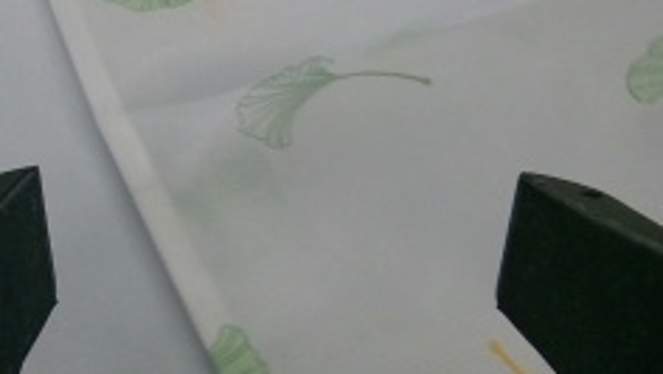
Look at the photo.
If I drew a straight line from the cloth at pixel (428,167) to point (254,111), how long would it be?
62mm.

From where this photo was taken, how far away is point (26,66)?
217mm.

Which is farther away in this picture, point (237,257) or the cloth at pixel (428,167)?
The cloth at pixel (428,167).

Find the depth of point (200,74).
222mm.

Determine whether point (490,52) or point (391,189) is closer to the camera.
Point (391,189).

